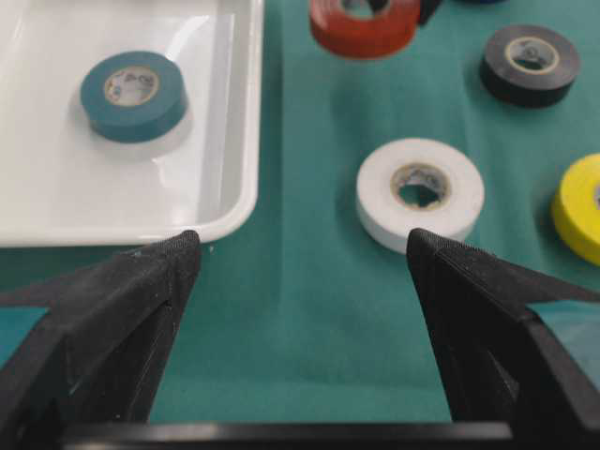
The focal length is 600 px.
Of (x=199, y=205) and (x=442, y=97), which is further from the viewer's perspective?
(x=442, y=97)

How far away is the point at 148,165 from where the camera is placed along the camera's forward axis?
397mm

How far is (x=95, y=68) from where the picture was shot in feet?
1.376

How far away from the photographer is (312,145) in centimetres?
40.4

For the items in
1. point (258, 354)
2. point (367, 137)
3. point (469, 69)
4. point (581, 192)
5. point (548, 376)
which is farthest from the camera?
point (469, 69)

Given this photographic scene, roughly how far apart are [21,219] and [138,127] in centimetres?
9.5

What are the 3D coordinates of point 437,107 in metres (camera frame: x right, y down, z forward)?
(0.103, -0.080, 0.420)

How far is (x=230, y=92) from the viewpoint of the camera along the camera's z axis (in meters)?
0.420

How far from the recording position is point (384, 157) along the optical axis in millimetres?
375

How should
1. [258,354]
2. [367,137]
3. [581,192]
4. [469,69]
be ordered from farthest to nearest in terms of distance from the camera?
[469,69] > [367,137] > [581,192] > [258,354]

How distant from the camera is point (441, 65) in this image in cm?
44.2

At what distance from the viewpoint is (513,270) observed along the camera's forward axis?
0.123 metres

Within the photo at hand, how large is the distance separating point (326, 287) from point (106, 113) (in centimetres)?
18.7

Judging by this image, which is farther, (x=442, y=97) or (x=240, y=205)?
(x=442, y=97)

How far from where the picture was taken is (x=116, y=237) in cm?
31.6

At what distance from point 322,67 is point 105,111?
0.159 m

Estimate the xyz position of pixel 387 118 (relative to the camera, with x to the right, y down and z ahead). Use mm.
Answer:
(67, -71, 416)

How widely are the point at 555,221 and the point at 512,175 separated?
0.042 metres

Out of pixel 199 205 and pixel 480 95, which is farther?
pixel 480 95

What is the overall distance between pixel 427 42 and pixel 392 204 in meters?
0.167

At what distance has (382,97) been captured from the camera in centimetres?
42.6

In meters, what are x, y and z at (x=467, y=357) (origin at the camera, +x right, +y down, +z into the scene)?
(0.038, 0.030, 0.130)

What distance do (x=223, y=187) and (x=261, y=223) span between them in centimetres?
3.3
